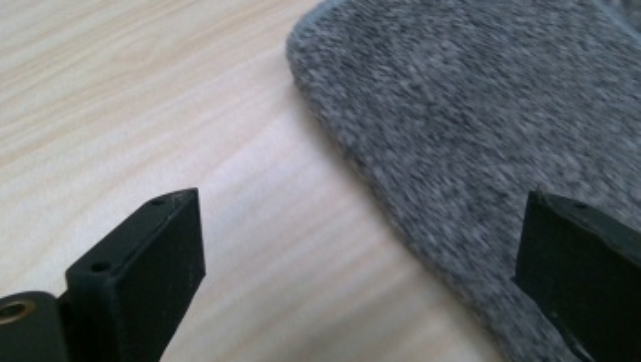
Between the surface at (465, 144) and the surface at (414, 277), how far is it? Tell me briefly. Around 50 millimeters.
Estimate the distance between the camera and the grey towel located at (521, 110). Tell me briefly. That's 143 millimeters.
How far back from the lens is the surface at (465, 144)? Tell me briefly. I'd estimate 138 millimeters.
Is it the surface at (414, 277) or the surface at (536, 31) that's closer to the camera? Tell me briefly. Pretty sure it's the surface at (414, 277).
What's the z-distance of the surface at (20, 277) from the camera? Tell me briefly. That's 131 millimeters.
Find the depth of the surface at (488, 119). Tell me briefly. Around 141 millimeters.
